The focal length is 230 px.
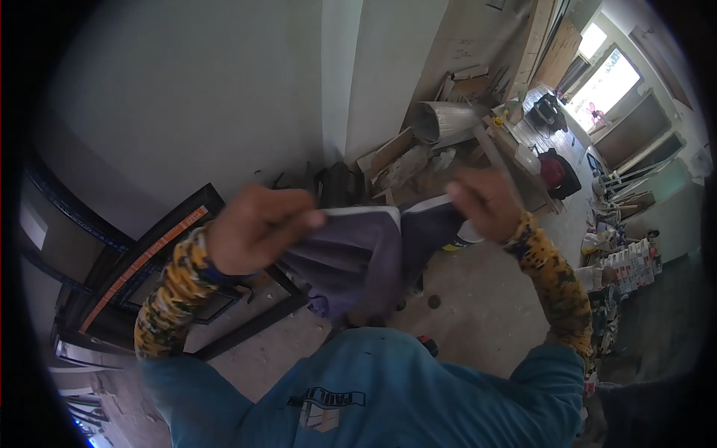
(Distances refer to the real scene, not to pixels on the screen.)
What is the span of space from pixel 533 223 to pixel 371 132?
894 mm

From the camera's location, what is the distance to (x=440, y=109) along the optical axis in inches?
50.15

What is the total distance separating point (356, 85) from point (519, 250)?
2.422 ft

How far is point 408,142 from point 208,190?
50.88 inches

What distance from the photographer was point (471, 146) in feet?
6.146

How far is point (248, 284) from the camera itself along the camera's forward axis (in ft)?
3.963

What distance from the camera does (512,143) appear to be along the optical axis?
1.372 meters

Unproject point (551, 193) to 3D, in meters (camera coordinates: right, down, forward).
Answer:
(1.378, -0.267, 1.319)

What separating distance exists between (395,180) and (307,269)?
1.347 meters

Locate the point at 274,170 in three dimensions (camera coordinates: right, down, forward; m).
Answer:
(-0.527, -0.321, 1.150)

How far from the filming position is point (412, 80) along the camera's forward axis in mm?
832

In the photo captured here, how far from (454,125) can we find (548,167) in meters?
0.772

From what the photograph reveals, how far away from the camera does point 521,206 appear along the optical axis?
229 millimetres

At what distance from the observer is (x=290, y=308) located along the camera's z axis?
4.299ft

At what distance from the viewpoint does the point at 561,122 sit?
1831 millimetres

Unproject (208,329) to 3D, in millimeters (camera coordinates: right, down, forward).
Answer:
(-1170, 729, 1226)

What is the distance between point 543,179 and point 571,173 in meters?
0.257

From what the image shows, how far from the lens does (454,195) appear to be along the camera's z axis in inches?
8.62
